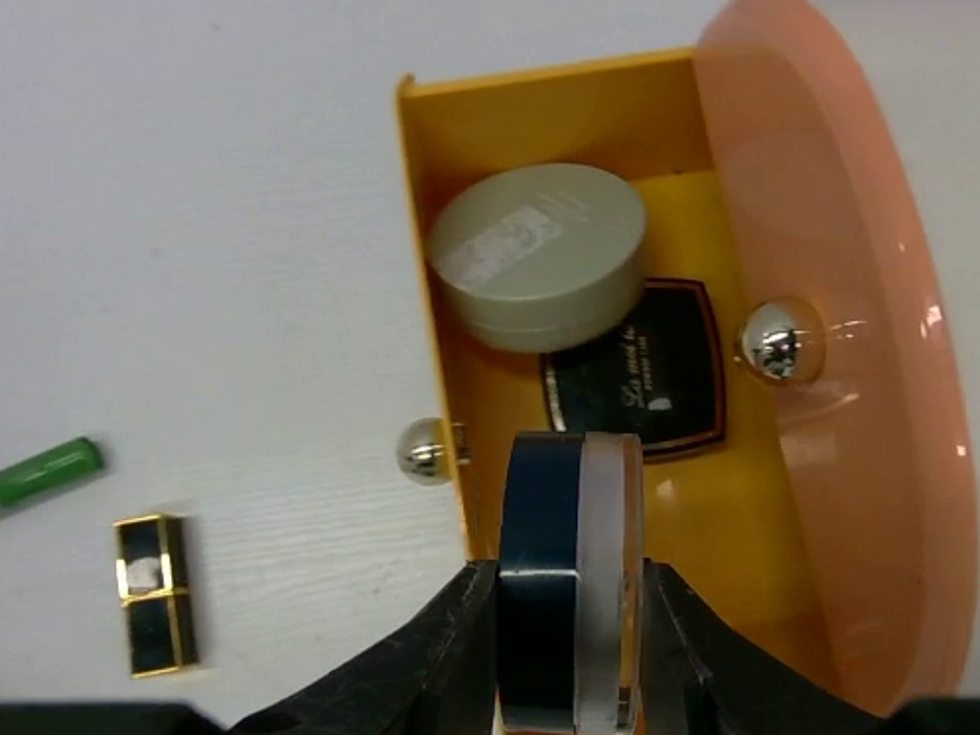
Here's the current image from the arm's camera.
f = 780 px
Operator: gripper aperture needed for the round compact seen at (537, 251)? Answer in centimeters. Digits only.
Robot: 7.1
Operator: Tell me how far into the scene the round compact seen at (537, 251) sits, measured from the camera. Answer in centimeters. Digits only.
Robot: 25.9
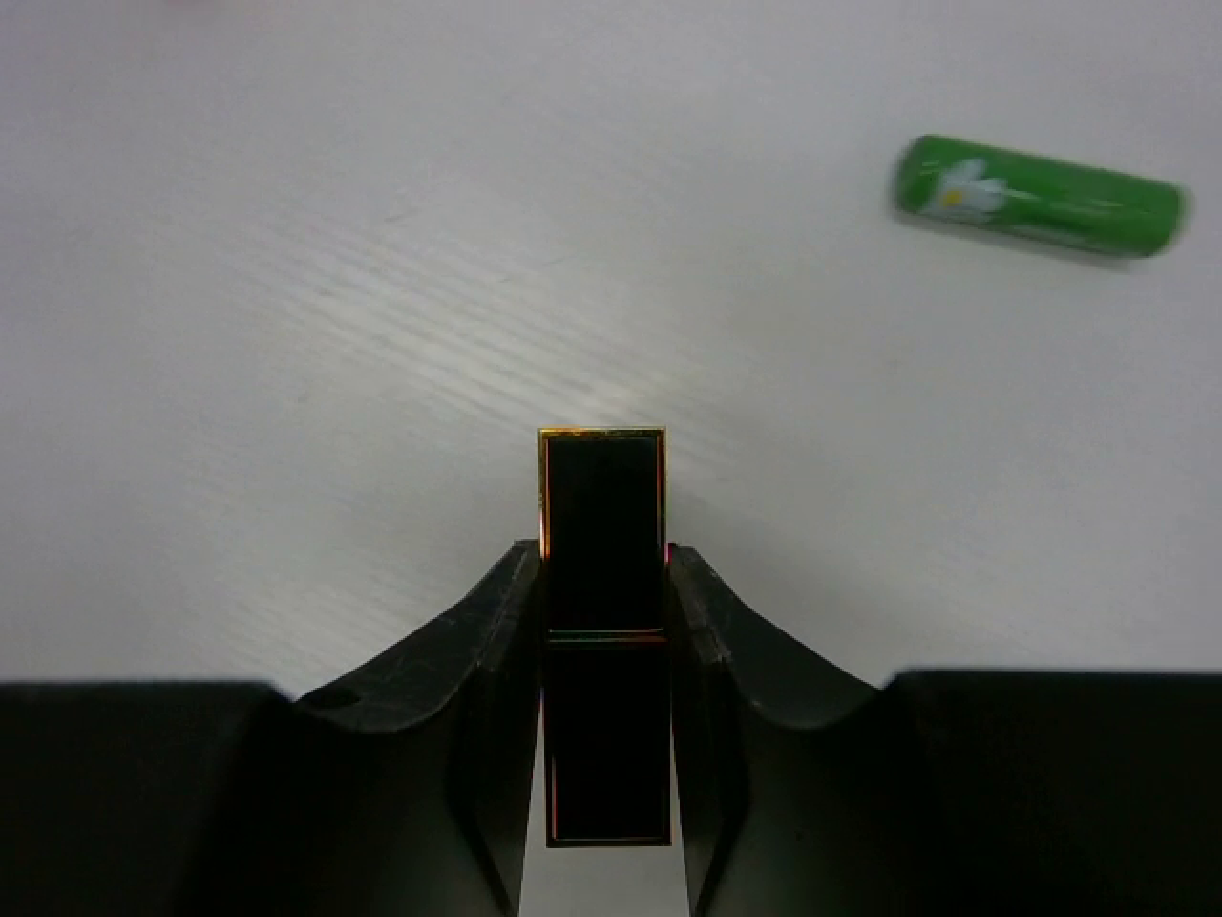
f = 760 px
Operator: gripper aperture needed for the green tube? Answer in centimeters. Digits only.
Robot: 1.9
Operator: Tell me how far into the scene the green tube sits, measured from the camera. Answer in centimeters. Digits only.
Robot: 18.5
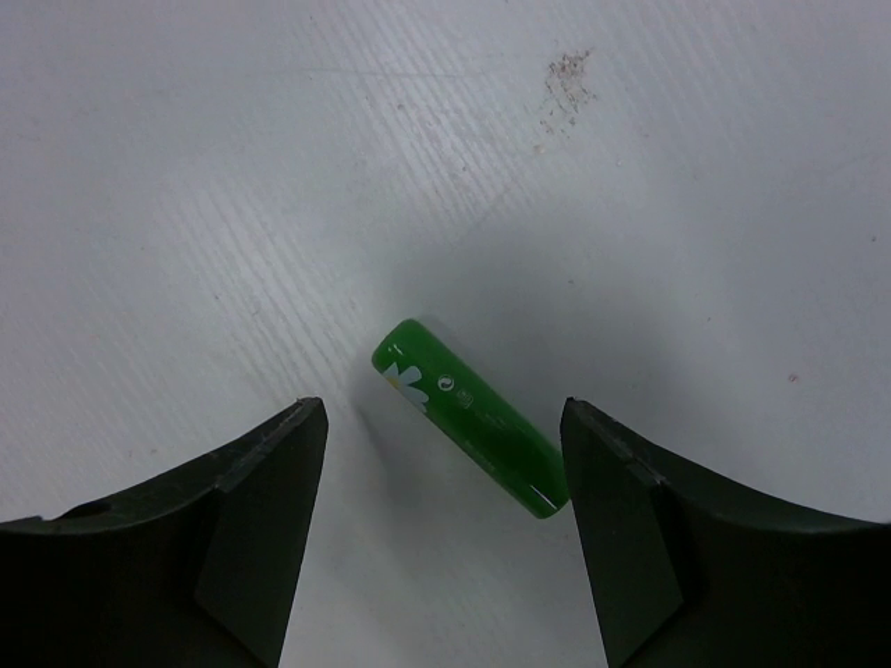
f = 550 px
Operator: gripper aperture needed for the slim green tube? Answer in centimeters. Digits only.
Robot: 1.8
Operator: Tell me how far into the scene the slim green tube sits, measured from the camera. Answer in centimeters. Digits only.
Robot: 15.0
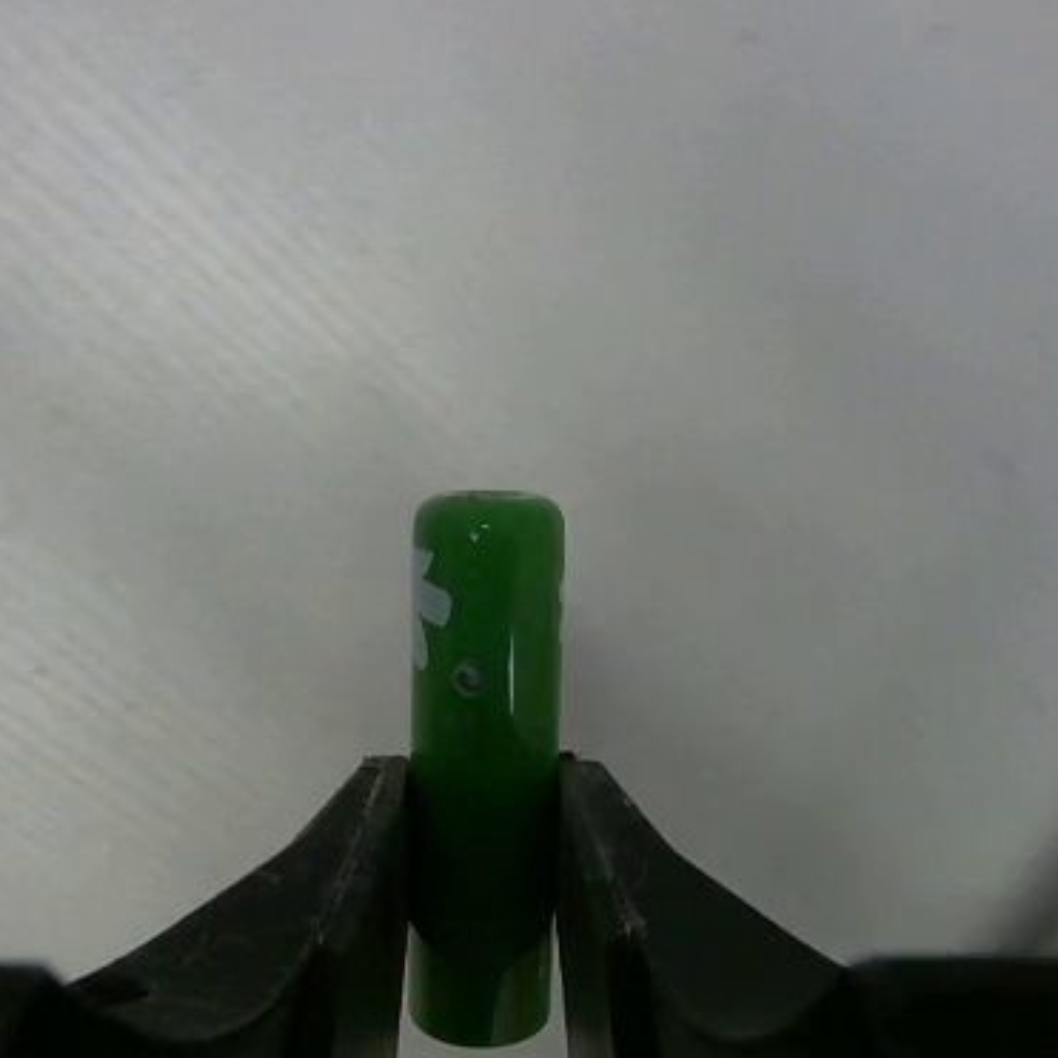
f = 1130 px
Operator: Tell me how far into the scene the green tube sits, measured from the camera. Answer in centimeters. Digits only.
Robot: 12.8
